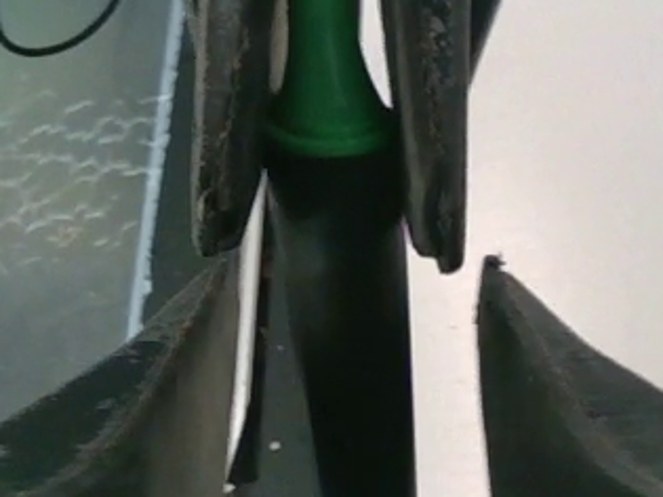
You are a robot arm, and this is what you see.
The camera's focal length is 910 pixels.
From the viewpoint of this photo, the spot at pixel (173, 405) is 0.10 m away.
The spot at pixel (605, 239) sits 0.35 m from the camera.
Compared with the spot at pixel (659, 66), the spot at pixel (102, 89) is farther from the lens by 0.20 m.
The picture puts the spot at pixel (219, 382) at a depth of 0.13 m.
The distance between the lens and the spot at pixel (207, 413) is 0.12 m.
The spot at pixel (514, 428) sits 0.12 m from the camera.
